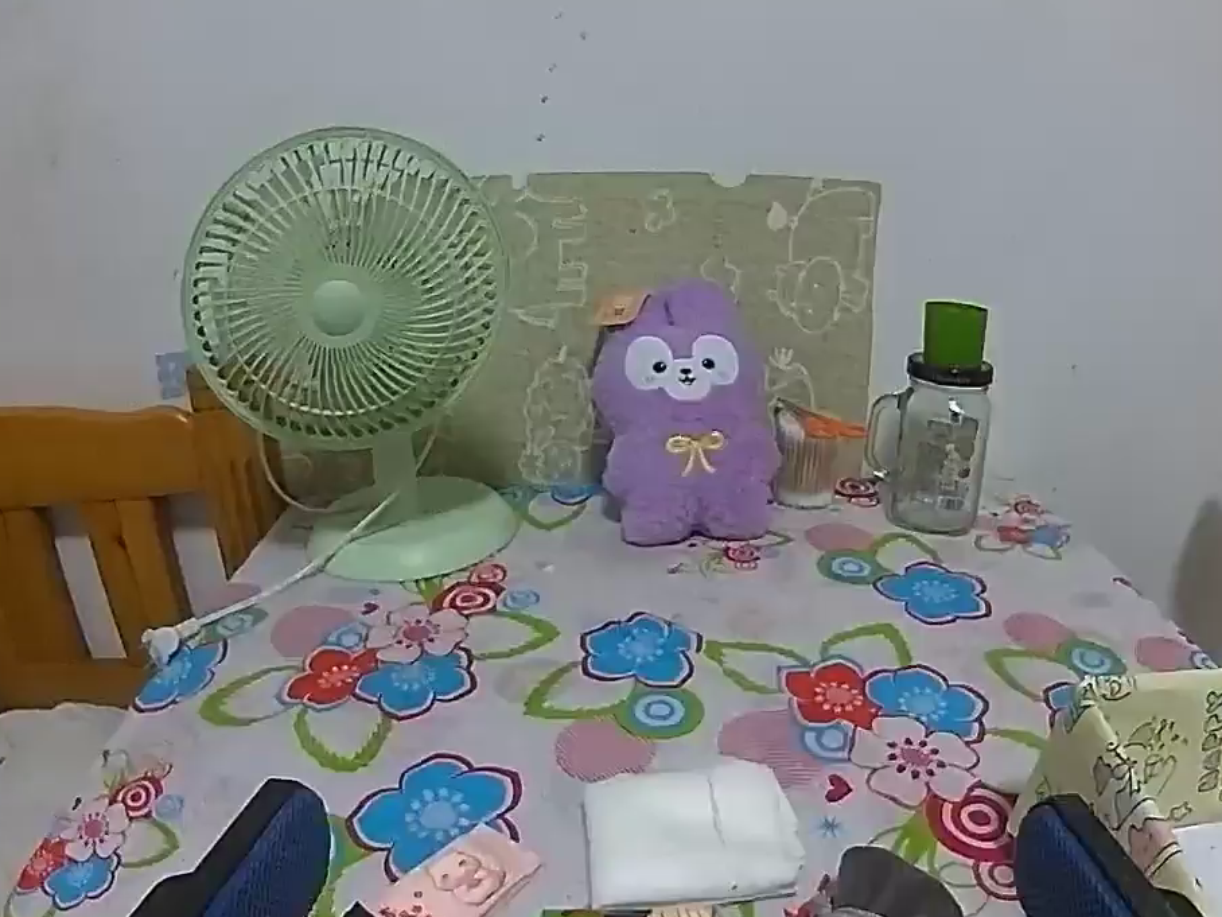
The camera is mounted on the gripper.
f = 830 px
### Would light from a torch held at the green lid have to travel right or left across the picture to reach the green desk fan?
left

### Were the wrist camera rolled upside down about its lens axis, would the green desk fan show up to the right or left of the green lid?
right

